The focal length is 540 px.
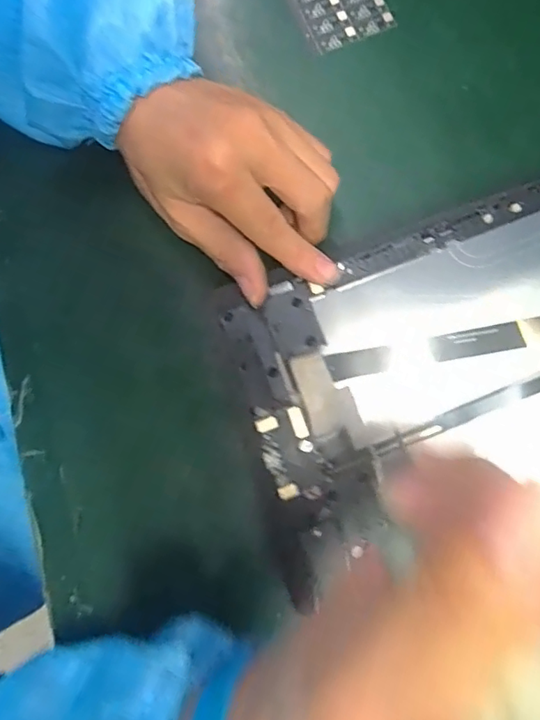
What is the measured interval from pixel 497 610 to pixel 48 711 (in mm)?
207

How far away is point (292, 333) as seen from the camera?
26.2 cm

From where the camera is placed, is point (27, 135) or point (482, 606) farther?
point (27, 135)

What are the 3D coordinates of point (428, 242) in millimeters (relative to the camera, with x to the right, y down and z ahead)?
(81, -61, 257)

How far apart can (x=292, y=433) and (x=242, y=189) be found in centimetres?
11.4

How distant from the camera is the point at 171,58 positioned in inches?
9.71

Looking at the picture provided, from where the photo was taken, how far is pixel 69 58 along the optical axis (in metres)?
0.231

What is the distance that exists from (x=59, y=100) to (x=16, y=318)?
0.116 metres

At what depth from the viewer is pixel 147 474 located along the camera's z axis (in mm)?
296

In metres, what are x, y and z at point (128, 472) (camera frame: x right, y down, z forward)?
(-0.068, 0.051, 0.296)

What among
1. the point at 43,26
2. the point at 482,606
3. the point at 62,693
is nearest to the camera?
the point at 482,606

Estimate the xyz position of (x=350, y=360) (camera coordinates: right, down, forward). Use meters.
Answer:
(0.040, -0.003, 0.258)

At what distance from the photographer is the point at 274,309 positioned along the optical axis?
0.867 ft

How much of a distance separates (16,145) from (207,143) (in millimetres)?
139

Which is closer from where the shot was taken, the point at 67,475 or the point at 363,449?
the point at 363,449

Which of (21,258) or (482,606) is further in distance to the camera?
(21,258)

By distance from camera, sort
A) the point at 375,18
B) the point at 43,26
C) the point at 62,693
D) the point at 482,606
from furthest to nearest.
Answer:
the point at 375,18 > the point at 62,693 > the point at 43,26 > the point at 482,606

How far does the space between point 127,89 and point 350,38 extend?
14.0 cm

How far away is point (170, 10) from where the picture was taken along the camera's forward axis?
23.6 cm

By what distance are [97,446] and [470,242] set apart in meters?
0.215

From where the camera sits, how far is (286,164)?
0.761ft

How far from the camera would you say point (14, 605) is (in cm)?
40.7

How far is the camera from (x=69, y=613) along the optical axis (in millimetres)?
293
